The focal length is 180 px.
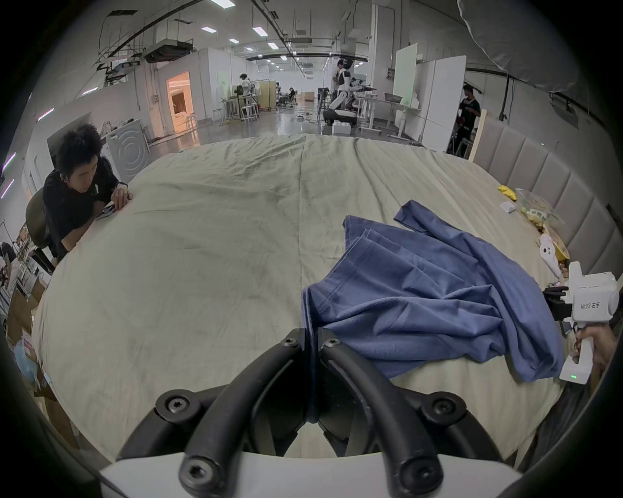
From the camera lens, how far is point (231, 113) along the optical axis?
4.547m

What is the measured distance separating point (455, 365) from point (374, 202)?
0.325 meters

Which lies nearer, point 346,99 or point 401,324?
point 401,324

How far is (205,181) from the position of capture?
43.5 cm

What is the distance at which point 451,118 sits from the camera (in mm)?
1632

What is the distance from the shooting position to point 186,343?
0.542ft

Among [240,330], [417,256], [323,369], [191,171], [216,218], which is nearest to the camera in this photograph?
[323,369]

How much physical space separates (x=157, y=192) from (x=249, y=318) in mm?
516

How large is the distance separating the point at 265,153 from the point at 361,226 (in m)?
0.470

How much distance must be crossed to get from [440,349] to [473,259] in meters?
0.163

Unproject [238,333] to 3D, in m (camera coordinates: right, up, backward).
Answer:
(-0.082, -0.093, -0.183)

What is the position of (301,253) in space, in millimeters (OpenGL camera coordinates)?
(-14, -5, -264)

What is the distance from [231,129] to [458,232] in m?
4.931

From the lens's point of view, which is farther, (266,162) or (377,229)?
(266,162)

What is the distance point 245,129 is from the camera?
11.282ft

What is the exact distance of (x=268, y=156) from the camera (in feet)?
1.808

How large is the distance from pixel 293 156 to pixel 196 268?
460 millimetres

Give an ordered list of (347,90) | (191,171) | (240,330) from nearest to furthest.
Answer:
(240,330)
(191,171)
(347,90)

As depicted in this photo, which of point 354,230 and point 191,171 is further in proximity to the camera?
point 191,171

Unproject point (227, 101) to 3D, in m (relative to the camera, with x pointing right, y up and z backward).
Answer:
(-2.742, 4.823, -4.317)

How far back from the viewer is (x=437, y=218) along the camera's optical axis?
29.3 centimetres

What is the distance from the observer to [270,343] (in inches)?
7.00

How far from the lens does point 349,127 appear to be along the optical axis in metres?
2.734
